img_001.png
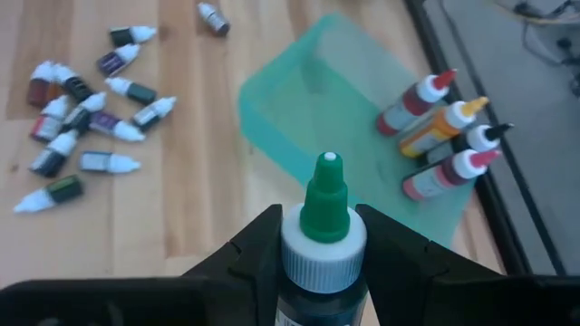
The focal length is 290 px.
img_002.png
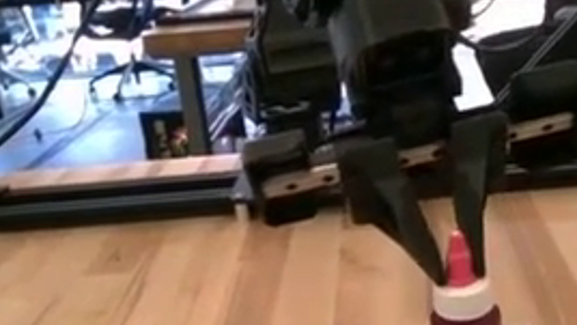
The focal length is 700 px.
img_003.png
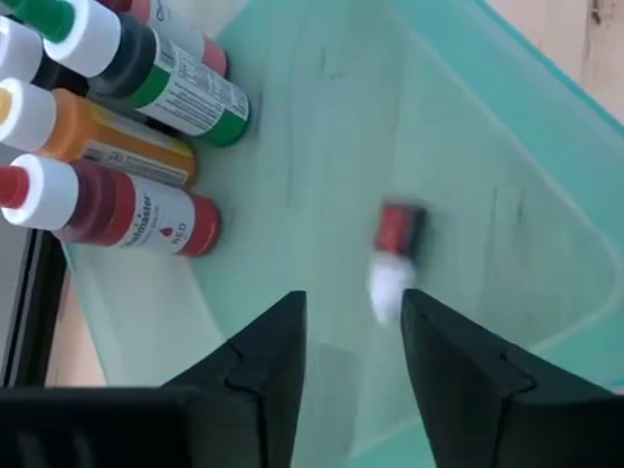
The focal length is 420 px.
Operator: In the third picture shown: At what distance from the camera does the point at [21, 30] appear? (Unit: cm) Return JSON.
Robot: {"result_cm": 18.4}
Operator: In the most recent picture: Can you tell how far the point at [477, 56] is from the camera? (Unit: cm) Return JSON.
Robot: {"result_cm": 17.9}
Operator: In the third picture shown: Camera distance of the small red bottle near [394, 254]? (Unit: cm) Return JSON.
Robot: {"result_cm": 18.3}
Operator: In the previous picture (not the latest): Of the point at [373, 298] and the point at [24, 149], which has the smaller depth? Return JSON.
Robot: {"result": "point at [373, 298]"}
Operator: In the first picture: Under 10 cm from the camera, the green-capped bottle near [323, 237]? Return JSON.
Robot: {"result": true}
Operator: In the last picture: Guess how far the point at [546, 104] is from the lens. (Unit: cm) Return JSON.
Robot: {"result_cm": 16.4}
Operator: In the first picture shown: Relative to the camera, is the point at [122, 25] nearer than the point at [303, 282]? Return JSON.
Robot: {"result": false}
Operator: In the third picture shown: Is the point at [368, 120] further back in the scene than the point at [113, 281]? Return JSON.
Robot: {"result": false}
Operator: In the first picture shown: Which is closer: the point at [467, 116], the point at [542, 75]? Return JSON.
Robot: {"result": "point at [467, 116]"}
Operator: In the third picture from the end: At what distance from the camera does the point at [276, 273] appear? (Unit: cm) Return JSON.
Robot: {"result_cm": 8.7}
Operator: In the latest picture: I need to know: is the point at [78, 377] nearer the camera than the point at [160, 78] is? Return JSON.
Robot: {"result": false}
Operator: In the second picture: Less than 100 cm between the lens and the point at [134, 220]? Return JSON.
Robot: {"result": true}
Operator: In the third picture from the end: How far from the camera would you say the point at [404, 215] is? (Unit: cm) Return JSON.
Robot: {"result_cm": 36.1}
